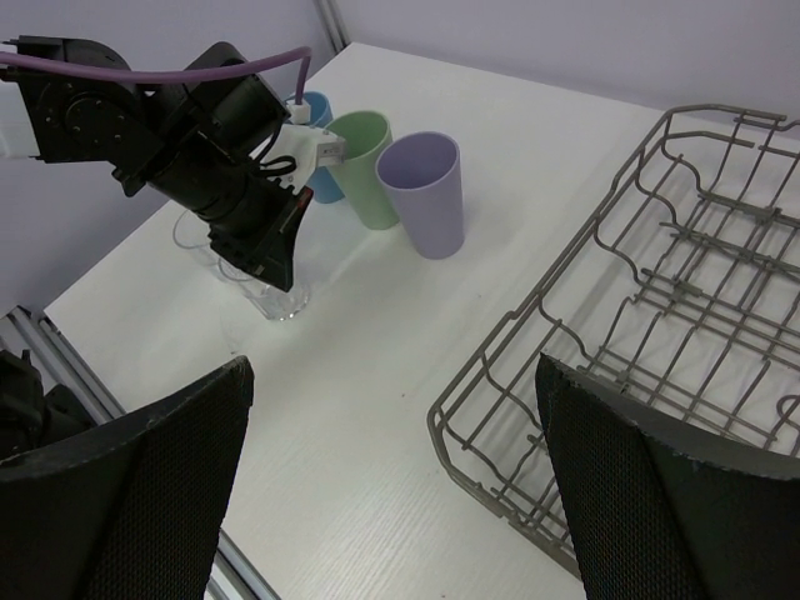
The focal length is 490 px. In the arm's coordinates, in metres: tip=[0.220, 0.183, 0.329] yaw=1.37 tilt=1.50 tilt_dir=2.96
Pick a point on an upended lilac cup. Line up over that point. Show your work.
Upended lilac cup: at (418, 169)
Where the gripper would land: (490, 546)
Error right in the picture ≈ -0.027 m
Error up in the picture ≈ 0.368 m
Picture right, in the arm's axes = (cos(yaw), sin(yaw)) = (cos(1.37), sin(1.37)) = (0.199, 0.980)
Picture up, in the arm's axes = (-sin(yaw), cos(yaw)) = (-0.980, 0.199)
Move = error right × picture right + error up × picture up = -0.027 × (0.199, 0.980) + 0.368 × (-0.980, 0.199) = (-0.366, 0.047) m
Goal = tip + move = (0.220, 0.183) + (-0.366, 0.047) = (-0.146, 0.230) m
Distance to move = √((-0.366)² + 0.047²) = 0.369 m
Lined up before the move (within 0.02 m)? 0.369 ≥ 0.02, so no
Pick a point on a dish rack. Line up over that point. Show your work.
Dish rack: at (670, 299)
Where the gripper would land: (490, 546)
Error right in the picture ≈ 0.201 m
Error up in the picture ≈ 0.205 m
Picture right, in the arm's axes = (cos(yaw), sin(yaw)) = (cos(1.37), sin(1.37)) = (0.199, 0.980)
Picture up, in the arm's axes = (-sin(yaw), cos(yaw)) = (-0.980, 0.199)
Move = error right × picture right + error up × picture up = 0.201 × (0.199, 0.980) + 0.205 × (-0.980, 0.199) = (-0.161, 0.238) m
Goal = tip + move = (0.220, 0.183) + (-0.161, 0.238) = (0.059, 0.421) m
Distance to move = √((-0.161)² + 0.238²) = 0.287 m
Lined up before the move (within 0.02 m)? 0.287 ≥ 0.02, so no
